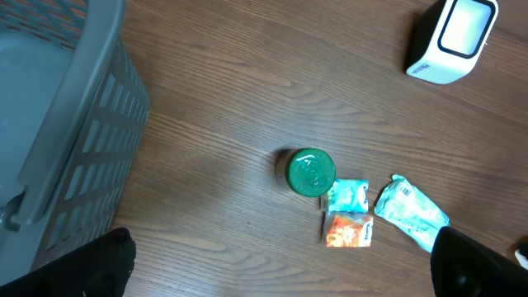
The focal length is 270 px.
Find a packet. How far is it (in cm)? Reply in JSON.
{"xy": [347, 231], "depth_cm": 41.0}
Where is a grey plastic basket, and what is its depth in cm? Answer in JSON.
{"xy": [76, 102], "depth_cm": 13.3}
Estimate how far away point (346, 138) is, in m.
0.453
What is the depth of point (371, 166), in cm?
45.9
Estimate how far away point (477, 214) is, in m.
0.488
